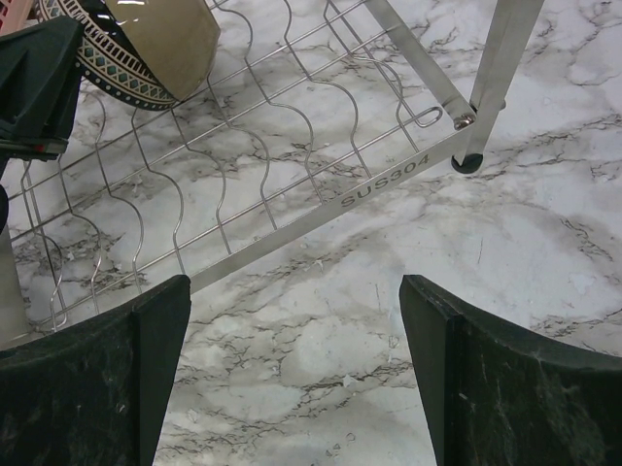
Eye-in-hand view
**Question:** Is it the case that the point at x=58, y=121 lies farther from the camera than the point at x=137, y=310?
A) No B) Yes
**Answer:** B

**Question:** How far away does the point at x=397, y=77 sit from the point where this was shot?
A) 746 mm B) 344 mm
**Answer:** B

**Question:** Farther one, the point at x=463, y=245 or the point at x=81, y=367?
A) the point at x=81, y=367 B) the point at x=463, y=245
**Answer:** B

**Question:** Say the depth of the point at x=432, y=27.
A) 210 mm B) 352 mm
**Answer:** B

**Question:** Please determine how far apart the point at x=58, y=121 and the point at x=463, y=245 are.
A) 149 mm B) 304 mm
**Answer:** B

**Question:** What distance separates the point at x=103, y=151 from the camera?
A) 1657 mm B) 3426 mm C) 801 mm D) 387 mm
**Answer:** D

**Question:** How far do you reckon the point at x=103, y=151 is from the point at x=397, y=77?
A) 299 mm B) 451 mm
**Answer:** A

**Question:** Between the point at x=81, y=367 and the point at x=137, y=310, what's the distance?
A) 13 mm B) 28 mm C) 60 mm D) 129 mm
**Answer:** B

